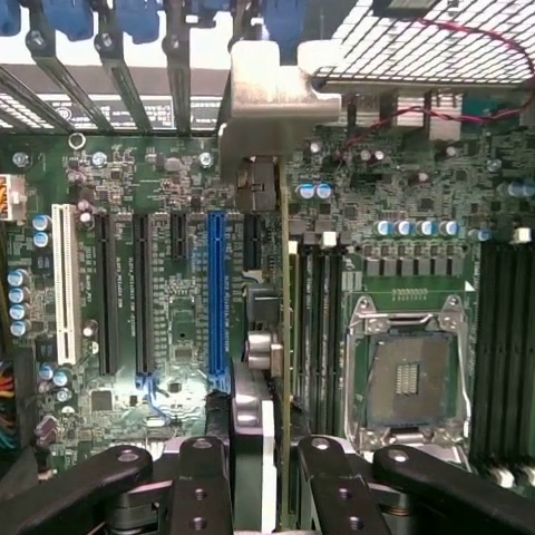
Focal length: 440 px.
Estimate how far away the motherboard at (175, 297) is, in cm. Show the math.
True size ~ 27.3 cm
Edges: (10, 303), (480, 288)
Apparent size = sqrt((480 - 10)**2 + (303 - 288)**2) = 470 px
Depth = focal length * true size / apparent size = 440 * 27.3 / 470 = 25.6 cm
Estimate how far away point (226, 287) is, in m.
0.249
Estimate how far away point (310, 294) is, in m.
0.254
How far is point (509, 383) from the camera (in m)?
0.268
